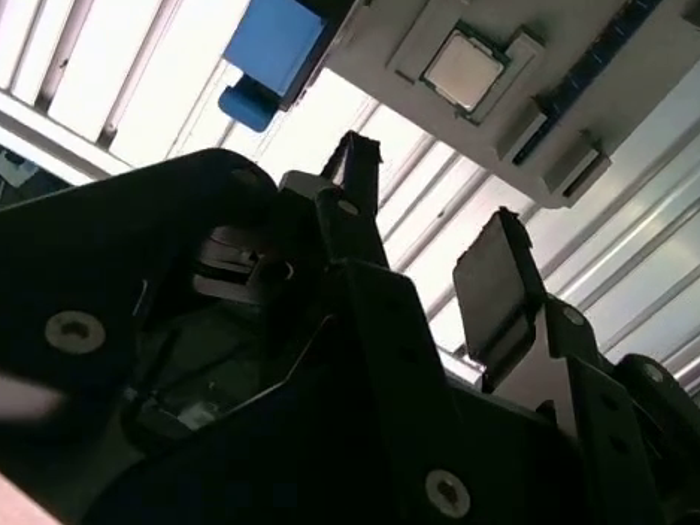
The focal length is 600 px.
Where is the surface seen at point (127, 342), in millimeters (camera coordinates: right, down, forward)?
(-26, 9, 71)

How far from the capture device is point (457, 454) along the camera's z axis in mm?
70

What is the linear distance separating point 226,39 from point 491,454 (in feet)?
0.991

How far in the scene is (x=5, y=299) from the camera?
0.070 metres

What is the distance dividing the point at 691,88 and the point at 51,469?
1.155ft

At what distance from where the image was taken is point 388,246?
0.393m

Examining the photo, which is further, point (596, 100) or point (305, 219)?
point (596, 100)

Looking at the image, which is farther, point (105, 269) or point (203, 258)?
point (203, 258)

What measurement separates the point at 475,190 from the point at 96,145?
0.778 feet

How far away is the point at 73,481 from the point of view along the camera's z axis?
65 millimetres

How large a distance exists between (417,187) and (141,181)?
28.2 cm

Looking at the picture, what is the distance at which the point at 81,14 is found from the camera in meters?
0.332

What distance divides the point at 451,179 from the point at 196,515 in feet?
1.049

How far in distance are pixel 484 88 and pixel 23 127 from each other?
0.281 meters

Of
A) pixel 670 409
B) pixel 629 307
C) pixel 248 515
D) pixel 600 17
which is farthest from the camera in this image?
pixel 629 307

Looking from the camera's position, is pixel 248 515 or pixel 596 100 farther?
pixel 596 100

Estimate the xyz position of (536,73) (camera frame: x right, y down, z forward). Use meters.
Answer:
(0.101, -0.102, 0.310)

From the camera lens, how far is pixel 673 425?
0.337ft

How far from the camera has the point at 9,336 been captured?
0.216 feet

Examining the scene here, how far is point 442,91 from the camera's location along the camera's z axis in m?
0.315

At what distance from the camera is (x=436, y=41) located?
300mm

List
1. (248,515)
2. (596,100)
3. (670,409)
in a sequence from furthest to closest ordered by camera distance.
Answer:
(596,100) > (670,409) > (248,515)

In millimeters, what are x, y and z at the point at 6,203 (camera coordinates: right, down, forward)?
(-777, -135, 1384)
